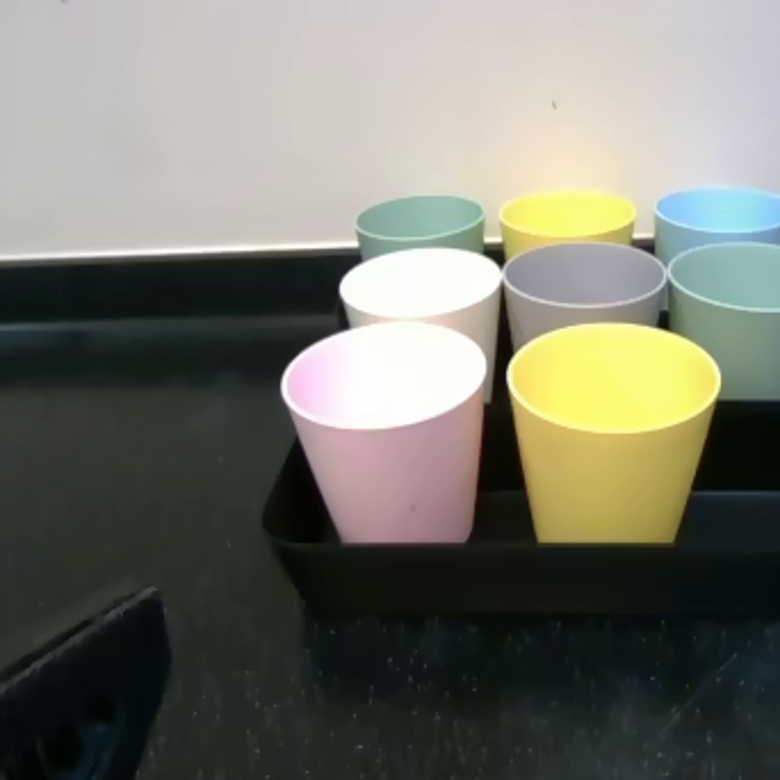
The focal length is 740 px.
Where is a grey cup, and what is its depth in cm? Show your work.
Pixel: (578, 283)
Endpoints: (507, 301), (665, 274)
Apparent size = sqrt((665 - 507)^2 + (301 - 274)^2) = 160 px
True size ≈ 7.3 cm
Depth = focal length * true size / apparent size = 740 * 7.3 / 160 = 33.8 cm
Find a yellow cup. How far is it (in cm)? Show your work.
Pixel: (614, 384)
Endpoints: (613, 325), (613, 541)
Apparent size = 541 - 325 = 216 px
True size ≈ 8.3 cm
Depth = focal length * true size / apparent size = 740 * 8.3 / 216 = 28.4 cm
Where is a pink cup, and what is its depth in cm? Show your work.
Pixel: (386, 384)
Endpoints: (385, 325), (385, 541)
Apparent size = 541 - 325 = 216 px
True size ≈ 8.1 cm
Depth = focal length * true size / apparent size = 740 * 8.1 / 216 = 27.8 cm
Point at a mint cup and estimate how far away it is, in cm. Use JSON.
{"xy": [765, 281], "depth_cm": 34.7}
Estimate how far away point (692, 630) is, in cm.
27.4
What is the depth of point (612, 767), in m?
0.231
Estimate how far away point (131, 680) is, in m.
0.090
